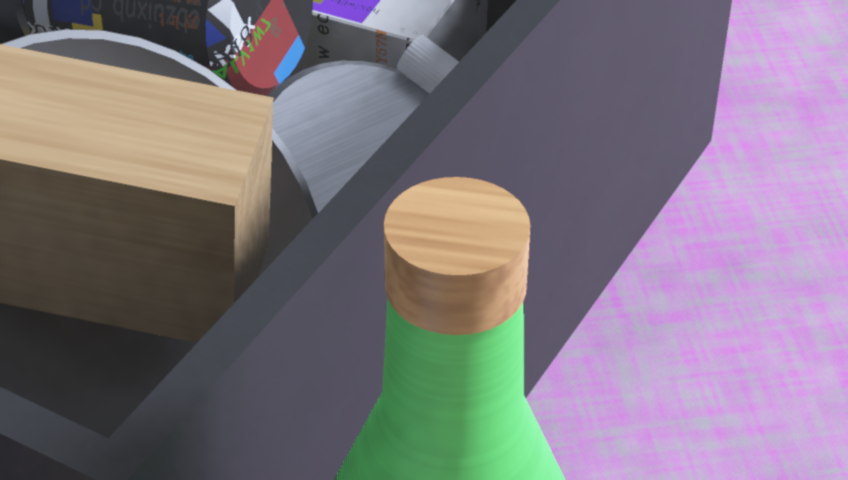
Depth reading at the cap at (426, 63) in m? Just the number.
0.645
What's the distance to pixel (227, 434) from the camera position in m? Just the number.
0.431
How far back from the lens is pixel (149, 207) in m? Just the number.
0.495
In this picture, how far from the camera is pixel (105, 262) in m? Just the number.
0.517
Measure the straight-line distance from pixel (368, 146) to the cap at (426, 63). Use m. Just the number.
0.037
